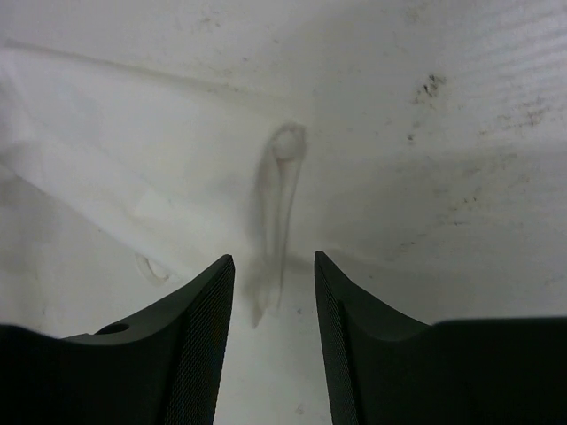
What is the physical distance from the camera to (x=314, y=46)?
5.56 inches

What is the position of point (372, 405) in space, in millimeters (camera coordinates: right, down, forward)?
(15, 32, 58)

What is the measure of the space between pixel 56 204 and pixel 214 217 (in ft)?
0.708

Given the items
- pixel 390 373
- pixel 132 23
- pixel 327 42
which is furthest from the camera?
pixel 132 23

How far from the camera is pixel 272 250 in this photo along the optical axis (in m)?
0.177

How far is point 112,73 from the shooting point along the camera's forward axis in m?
0.226

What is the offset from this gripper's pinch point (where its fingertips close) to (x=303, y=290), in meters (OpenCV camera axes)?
(0.014, 0.018, 0.022)

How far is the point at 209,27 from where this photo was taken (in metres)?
0.171

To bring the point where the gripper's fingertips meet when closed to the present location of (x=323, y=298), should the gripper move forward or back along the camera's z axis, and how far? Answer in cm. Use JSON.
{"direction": "back", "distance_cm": 4.1}

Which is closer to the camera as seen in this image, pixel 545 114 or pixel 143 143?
pixel 545 114

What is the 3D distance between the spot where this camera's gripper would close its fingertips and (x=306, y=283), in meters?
0.029

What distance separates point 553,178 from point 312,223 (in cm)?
9.0

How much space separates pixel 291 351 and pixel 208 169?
0.354 feet

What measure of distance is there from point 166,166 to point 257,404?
15.5cm

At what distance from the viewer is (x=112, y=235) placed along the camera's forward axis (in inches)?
10.73

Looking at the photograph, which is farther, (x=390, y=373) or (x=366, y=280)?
(x=366, y=280)

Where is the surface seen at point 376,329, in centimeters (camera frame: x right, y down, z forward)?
(1.9, 2.3, 7.1)

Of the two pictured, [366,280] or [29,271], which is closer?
[366,280]

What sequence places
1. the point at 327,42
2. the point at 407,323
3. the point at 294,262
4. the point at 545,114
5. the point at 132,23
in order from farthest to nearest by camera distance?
the point at 132,23, the point at 294,262, the point at 327,42, the point at 545,114, the point at 407,323

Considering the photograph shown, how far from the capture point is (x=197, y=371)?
85 millimetres

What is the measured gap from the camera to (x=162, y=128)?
0.681 feet

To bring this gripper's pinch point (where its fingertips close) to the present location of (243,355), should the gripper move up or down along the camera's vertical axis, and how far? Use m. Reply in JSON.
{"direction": "down", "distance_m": 0.065}

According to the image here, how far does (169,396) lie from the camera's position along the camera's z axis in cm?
6.7

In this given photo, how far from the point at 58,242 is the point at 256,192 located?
0.269 metres

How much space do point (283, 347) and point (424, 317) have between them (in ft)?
0.265

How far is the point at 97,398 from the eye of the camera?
0.048 m

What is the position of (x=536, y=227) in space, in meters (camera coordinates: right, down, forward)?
(0.080, 0.004, 0.110)
